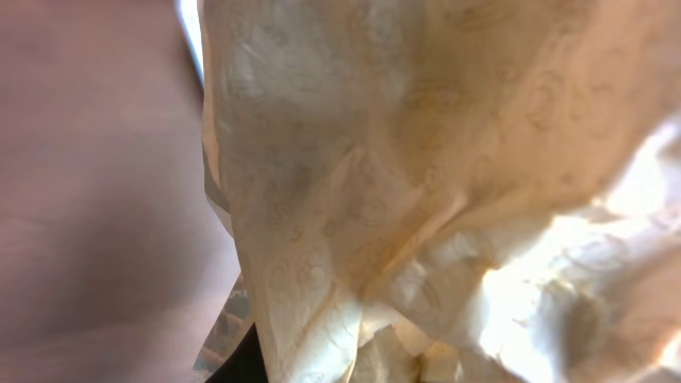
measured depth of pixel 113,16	0.40 metres
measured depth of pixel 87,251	0.36 metres
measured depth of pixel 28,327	0.34 metres
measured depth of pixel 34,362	0.33 metres
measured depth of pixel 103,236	0.37 metres
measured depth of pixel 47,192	0.35 metres
